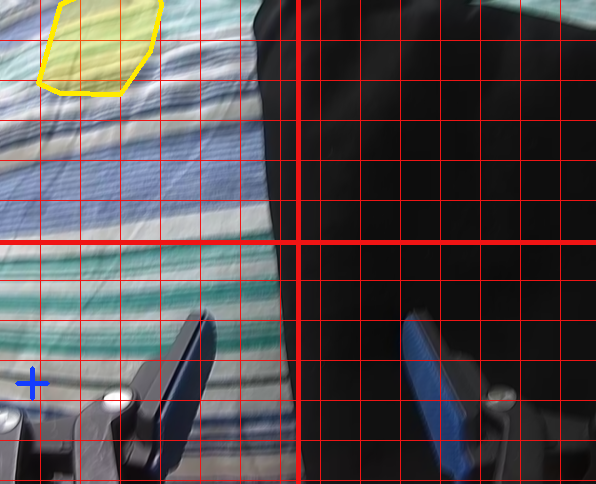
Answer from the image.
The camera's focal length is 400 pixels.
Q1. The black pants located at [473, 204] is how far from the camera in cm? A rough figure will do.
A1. 14 centimetres

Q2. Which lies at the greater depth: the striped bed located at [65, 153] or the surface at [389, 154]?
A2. The striped bed located at [65, 153]

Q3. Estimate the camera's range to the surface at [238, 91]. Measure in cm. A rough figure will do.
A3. 21 centimetres

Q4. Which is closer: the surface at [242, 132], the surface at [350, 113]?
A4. The surface at [350, 113]

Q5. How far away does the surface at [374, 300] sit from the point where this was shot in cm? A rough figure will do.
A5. 14 centimetres

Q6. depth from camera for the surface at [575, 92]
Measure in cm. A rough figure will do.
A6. 14 centimetres

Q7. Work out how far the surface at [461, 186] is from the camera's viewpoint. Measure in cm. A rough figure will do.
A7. 14 centimetres

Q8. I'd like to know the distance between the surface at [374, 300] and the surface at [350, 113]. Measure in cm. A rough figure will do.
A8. 7 centimetres

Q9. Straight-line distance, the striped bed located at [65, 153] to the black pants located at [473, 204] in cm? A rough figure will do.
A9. 22 centimetres

